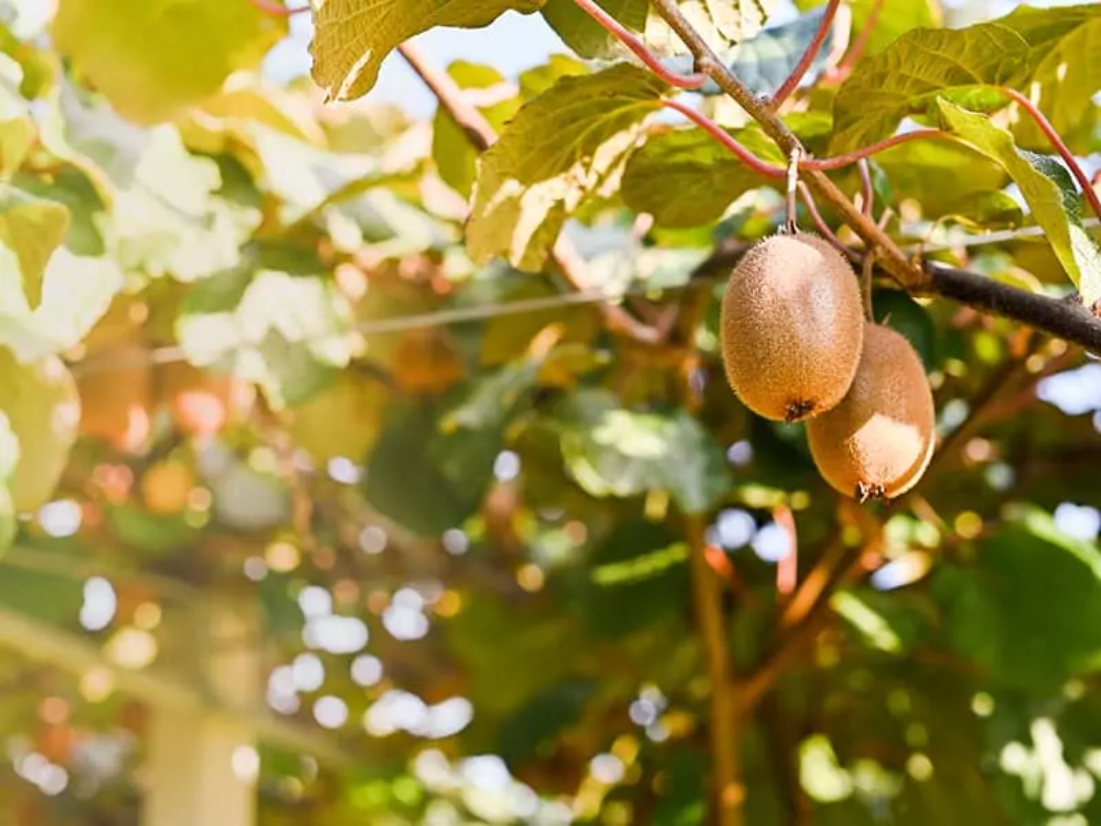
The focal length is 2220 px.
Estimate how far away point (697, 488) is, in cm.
111.3
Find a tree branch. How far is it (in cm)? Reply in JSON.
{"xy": [489, 139], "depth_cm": 97.3}
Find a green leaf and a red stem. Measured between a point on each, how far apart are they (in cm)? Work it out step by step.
Green leaf: pixel (558, 160), depth ≈ 85.0 cm
Red stem: pixel (870, 150), depth ≈ 78.7 cm
Gap in the image plane ≈ 11.1 cm
Depth gap = 85.0 - 78.7 = 6.3 cm
Straight-line distance = √(gap in the image plane² + depth gap²) = √(11.1² + 6.3²) = 12.8 cm
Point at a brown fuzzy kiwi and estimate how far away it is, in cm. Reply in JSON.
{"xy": [792, 326], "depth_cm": 72.7}
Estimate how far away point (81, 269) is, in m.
1.01
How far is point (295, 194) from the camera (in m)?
1.16
